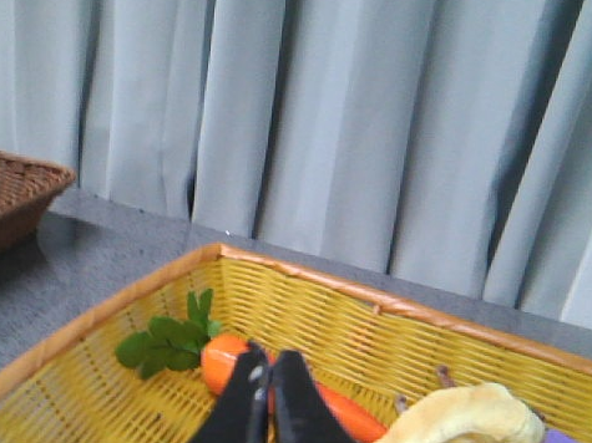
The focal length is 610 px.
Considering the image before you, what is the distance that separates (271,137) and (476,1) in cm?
25.2

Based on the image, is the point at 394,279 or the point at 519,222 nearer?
the point at 519,222

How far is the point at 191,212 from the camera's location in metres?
0.732

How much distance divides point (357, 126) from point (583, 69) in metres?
0.213

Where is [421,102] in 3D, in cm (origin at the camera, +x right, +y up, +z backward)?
(13.3, 12.6, -65.4)

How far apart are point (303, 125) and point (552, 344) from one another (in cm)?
33.7

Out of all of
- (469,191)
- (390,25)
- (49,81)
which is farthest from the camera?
(49,81)

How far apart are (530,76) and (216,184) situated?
345mm

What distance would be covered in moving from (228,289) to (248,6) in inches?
11.79

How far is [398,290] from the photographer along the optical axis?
652 millimetres

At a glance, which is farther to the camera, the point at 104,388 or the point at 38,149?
the point at 38,149

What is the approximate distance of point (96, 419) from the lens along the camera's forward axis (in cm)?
36.1

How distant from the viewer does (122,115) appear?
2.253 feet

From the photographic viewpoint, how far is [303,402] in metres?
0.090

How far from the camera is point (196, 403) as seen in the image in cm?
40.8

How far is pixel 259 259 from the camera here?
506 mm

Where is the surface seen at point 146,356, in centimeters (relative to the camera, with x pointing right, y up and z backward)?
(-10.1, -9.1, -40.8)

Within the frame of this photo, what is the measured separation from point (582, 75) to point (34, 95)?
1.960 feet

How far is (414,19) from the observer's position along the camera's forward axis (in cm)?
60.9

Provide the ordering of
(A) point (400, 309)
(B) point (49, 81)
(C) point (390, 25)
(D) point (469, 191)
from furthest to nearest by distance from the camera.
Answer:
(B) point (49, 81) > (D) point (469, 191) > (C) point (390, 25) > (A) point (400, 309)

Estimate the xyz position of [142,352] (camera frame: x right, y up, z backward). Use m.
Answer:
(-0.102, -0.088, -0.403)

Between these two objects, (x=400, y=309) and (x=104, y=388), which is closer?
(x=104, y=388)

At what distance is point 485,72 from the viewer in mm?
615
